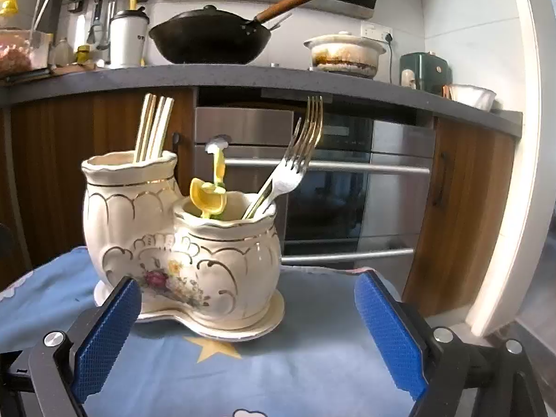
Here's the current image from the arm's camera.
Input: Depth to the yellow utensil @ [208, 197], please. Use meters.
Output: It's roughly 0.184 m from the lens.
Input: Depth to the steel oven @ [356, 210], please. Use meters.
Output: It's roughly 0.645 m from the lens.
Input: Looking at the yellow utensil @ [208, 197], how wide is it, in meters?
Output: About 0.025 m.
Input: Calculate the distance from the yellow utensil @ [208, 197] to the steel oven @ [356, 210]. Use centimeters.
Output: Around 53.8 cm, point to point.
